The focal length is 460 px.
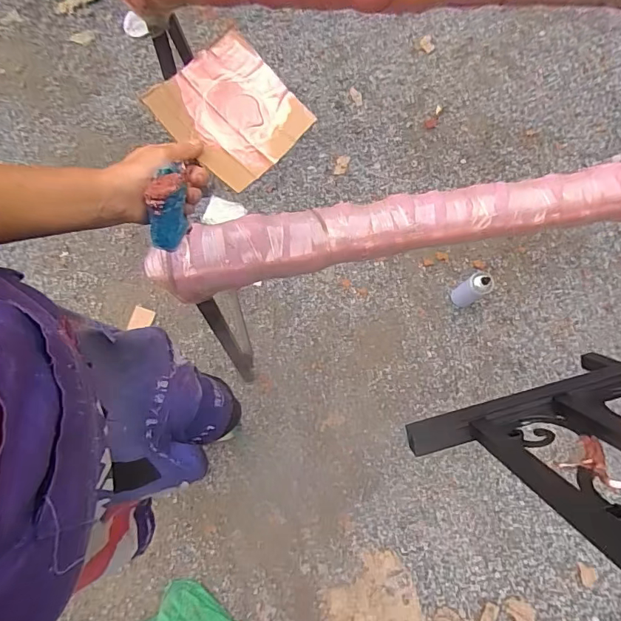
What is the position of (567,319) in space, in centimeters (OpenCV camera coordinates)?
(77.4, 2.6, 137.8)

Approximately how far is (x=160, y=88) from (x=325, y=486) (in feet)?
3.53

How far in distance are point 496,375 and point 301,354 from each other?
0.57 m

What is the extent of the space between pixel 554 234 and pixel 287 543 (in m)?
1.20

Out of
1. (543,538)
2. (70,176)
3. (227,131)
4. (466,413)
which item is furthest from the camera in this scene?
(543,538)

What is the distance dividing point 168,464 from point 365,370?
2.516ft

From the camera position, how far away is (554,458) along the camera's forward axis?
22.34 inches

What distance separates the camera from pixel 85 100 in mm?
1404

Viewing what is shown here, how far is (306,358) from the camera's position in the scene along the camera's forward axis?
132.0 cm

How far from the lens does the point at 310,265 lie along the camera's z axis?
2.560 feet

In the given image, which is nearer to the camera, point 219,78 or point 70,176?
point 70,176

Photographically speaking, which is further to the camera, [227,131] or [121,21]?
[121,21]

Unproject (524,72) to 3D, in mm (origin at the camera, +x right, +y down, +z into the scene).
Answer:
(711, -792, 1519)

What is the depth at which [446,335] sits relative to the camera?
1.35 m

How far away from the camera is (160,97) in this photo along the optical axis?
0.52 metres

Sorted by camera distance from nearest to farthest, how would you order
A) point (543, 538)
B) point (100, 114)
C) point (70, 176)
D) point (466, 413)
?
1. point (70, 176)
2. point (466, 413)
3. point (543, 538)
4. point (100, 114)

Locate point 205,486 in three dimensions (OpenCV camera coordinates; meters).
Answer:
(-0.289, 0.484, 1.256)

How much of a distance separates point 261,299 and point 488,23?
119.7 centimetres

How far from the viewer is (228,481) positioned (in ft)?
4.12

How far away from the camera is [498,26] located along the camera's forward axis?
5.017 ft

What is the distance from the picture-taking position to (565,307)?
138.4cm

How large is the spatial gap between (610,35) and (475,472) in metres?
1.53

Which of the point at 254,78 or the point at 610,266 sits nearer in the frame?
the point at 254,78
